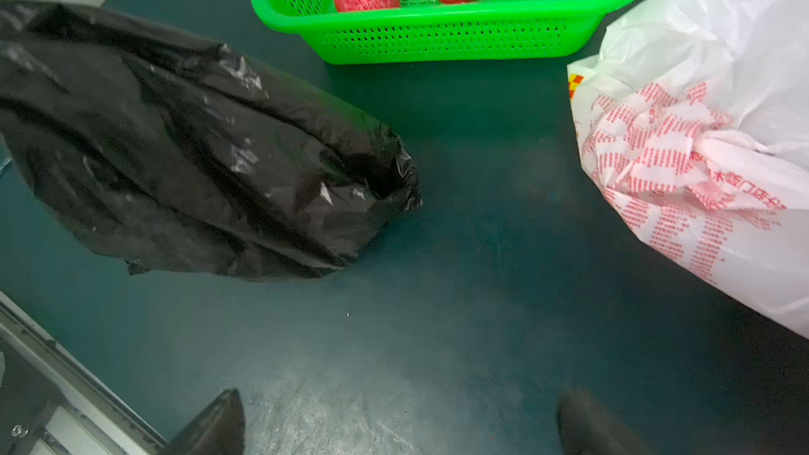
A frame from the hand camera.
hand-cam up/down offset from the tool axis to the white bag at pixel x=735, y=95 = Up: 0.04 m.
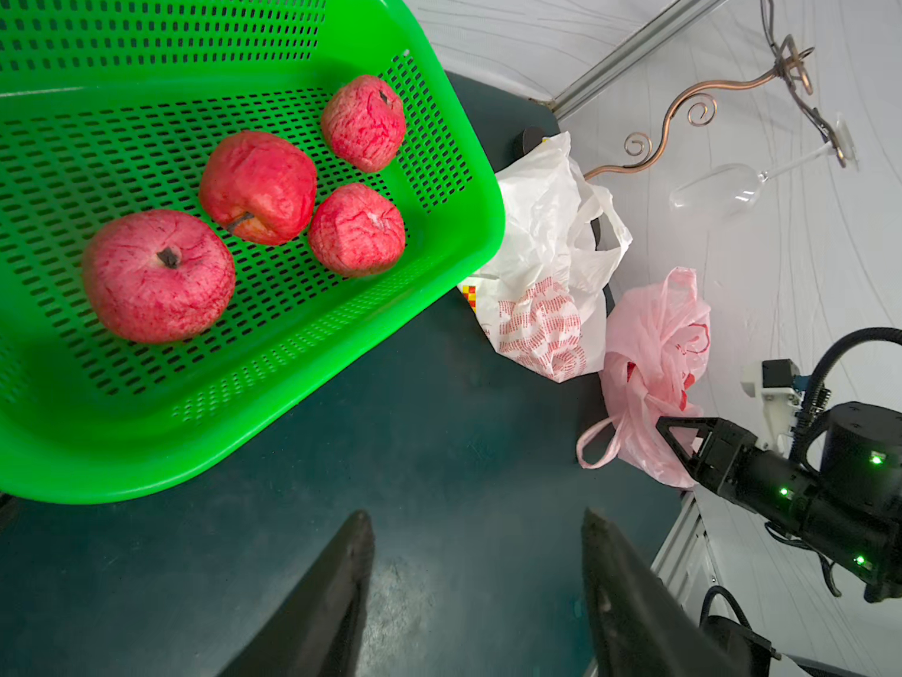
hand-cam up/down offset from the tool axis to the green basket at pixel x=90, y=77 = Up: 0.10 m.
